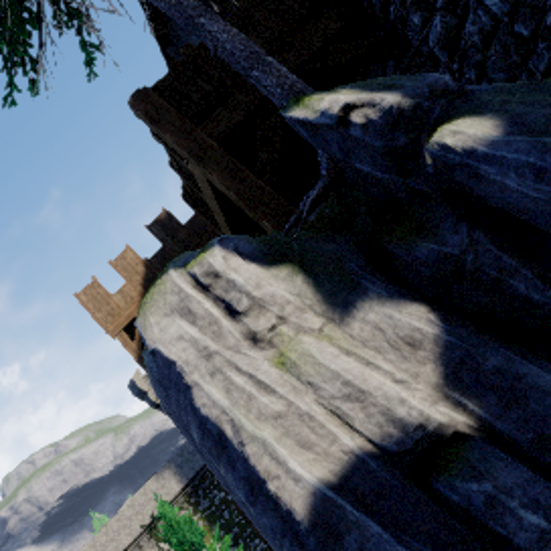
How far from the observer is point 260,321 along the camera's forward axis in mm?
4223

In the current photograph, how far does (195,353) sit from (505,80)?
177 inches

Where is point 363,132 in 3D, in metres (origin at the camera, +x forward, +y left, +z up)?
(3.81, -0.50, 0.86)

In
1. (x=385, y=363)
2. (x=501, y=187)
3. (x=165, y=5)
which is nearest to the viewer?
(x=501, y=187)

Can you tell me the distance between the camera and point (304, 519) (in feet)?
10.8

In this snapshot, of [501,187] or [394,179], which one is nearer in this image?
[501,187]

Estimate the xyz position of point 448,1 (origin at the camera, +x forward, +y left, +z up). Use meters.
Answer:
(6.50, -1.74, 2.82)

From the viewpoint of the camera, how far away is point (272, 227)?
24.0 feet

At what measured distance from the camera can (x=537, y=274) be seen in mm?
3540

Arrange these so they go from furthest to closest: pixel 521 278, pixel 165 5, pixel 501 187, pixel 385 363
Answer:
pixel 165 5
pixel 385 363
pixel 521 278
pixel 501 187

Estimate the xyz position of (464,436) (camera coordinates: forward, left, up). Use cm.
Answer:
(335, -86, -72)

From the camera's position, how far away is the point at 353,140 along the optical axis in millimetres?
3921

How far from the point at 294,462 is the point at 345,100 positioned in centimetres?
202

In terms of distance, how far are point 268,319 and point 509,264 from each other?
1453mm

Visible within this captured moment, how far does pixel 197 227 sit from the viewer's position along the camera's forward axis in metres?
26.1

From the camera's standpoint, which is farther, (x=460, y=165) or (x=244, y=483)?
(x=244, y=483)

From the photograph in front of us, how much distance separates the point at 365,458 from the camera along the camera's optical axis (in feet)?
11.3

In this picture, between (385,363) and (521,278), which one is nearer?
(521,278)

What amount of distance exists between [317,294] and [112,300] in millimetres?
22303

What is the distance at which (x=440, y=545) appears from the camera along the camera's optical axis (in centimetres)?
308

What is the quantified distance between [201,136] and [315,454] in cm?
510

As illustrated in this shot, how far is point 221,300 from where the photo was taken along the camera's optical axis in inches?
174

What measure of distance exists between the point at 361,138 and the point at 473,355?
1.32 metres
